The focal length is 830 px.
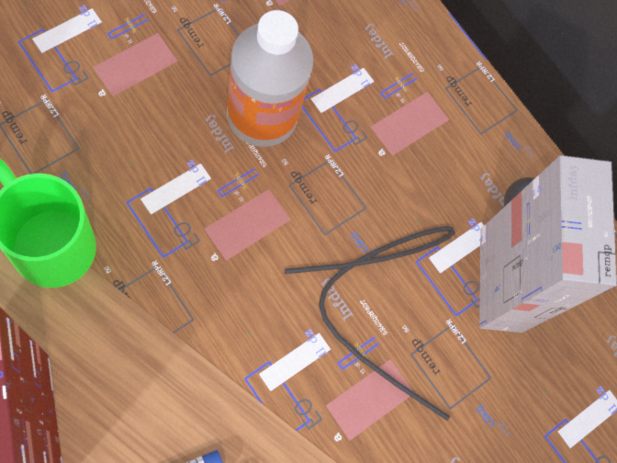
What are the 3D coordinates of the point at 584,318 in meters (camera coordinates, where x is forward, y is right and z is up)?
(0.746, 0.246, -0.077)

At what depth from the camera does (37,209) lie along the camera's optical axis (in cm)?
69.3

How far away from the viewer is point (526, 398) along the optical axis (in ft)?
2.35

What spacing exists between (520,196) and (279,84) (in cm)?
21.0

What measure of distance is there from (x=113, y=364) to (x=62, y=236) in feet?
0.38

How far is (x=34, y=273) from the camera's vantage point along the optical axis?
647mm

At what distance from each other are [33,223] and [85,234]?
0.08 m

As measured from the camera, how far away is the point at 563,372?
2.388ft

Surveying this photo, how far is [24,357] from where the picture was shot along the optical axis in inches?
21.93

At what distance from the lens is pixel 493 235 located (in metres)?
0.72

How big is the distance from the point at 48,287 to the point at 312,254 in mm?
224

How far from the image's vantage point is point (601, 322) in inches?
29.39

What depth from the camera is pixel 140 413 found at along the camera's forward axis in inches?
26.35

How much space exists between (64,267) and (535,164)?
43.6cm

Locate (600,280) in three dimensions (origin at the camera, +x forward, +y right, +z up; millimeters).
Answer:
(569, 199, -33)

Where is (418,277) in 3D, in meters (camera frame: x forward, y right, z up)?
(0.736, 0.097, -0.041)

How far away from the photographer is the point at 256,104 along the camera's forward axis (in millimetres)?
677
